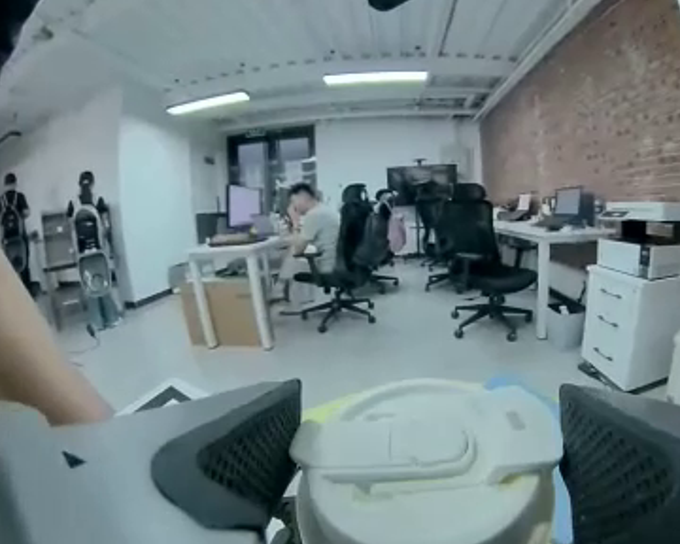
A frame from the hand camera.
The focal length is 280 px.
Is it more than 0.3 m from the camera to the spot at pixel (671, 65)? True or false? true
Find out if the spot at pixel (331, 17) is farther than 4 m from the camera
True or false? false
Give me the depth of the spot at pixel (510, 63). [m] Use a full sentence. The camera sees the spot at pixel (510, 63) at a depth of 2.64 m.
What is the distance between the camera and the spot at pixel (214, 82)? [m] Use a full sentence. The distance from the camera to the spot at pixel (214, 82) comes out to 3.56 m.
